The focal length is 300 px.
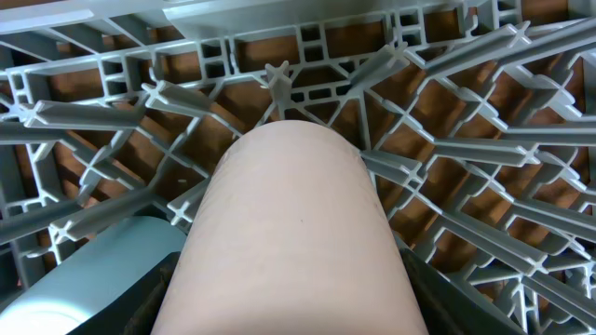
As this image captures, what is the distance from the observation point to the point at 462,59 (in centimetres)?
16.5

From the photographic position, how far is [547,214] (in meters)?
0.189

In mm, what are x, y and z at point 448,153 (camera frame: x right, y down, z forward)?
(99, -8, 194)

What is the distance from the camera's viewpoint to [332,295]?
0.056 m

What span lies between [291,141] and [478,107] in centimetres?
16.0

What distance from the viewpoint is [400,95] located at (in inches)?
8.52

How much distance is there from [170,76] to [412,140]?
0.180 metres

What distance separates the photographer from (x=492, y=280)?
0.720 feet

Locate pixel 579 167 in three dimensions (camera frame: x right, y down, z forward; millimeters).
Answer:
(215, 1, 226)

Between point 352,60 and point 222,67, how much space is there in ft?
0.291

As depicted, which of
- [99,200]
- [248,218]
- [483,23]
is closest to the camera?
[248,218]

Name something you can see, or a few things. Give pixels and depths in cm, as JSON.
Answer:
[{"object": "pinkish-white cup", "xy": [298, 223], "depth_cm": 6.8}]

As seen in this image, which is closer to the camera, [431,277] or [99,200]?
[431,277]

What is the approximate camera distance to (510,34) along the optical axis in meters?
0.127

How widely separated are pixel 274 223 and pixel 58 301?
0.114m

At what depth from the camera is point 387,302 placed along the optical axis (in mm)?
60

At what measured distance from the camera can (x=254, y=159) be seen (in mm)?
88
